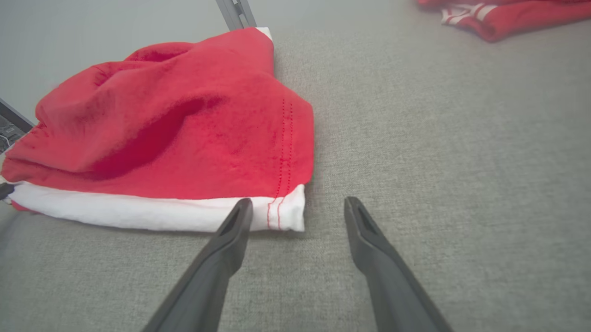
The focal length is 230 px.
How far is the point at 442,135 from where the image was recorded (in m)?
0.12

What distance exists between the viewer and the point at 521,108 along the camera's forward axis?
0.385 feet

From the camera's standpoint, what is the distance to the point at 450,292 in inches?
3.23

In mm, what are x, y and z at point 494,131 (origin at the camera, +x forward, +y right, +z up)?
(113, 102, 17)

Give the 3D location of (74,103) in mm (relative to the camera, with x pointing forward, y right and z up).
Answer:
(159, -159, 44)

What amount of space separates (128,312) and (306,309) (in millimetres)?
97

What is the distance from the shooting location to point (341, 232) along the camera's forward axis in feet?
0.35

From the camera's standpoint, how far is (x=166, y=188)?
14.4 cm

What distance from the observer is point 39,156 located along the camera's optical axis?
0.551 feet

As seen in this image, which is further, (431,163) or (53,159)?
(53,159)

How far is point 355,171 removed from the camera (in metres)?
0.12

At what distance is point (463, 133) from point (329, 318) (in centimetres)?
11.1

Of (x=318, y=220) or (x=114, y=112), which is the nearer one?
(x=318, y=220)

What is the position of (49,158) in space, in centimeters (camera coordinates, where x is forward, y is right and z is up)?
(16.5, -18.7, 0.4)

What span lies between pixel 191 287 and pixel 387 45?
8.80 inches

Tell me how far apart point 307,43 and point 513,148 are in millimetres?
210

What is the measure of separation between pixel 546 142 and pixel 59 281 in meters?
0.29

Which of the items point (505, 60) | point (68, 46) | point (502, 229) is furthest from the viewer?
point (68, 46)

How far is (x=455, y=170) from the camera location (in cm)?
10.7

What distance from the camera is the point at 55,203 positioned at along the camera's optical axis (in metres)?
0.16

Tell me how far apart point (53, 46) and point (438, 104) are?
0.98m

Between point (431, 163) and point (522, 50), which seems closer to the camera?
point (431, 163)

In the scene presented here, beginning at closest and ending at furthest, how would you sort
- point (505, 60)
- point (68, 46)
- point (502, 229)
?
point (502, 229), point (505, 60), point (68, 46)
